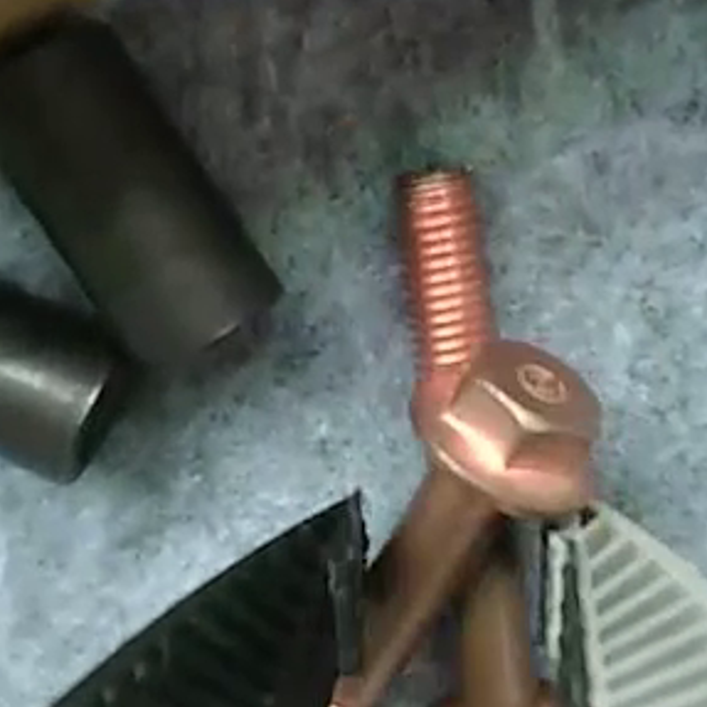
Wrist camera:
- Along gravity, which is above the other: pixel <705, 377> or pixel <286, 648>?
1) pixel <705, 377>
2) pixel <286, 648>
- 2
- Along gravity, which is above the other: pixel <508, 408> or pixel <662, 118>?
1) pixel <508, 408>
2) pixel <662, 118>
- 1
